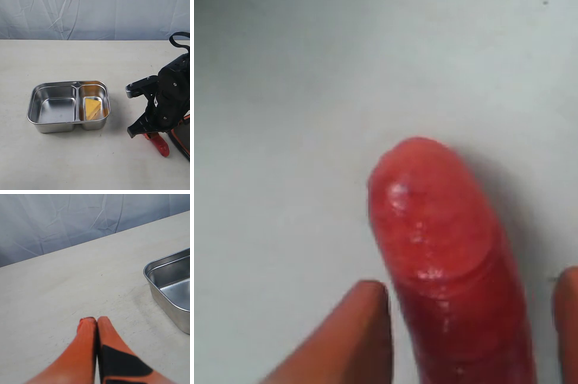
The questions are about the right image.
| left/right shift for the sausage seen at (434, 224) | left 10 mm |
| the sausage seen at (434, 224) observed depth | 119 mm |
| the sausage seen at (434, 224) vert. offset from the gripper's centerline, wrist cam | up 20 mm |
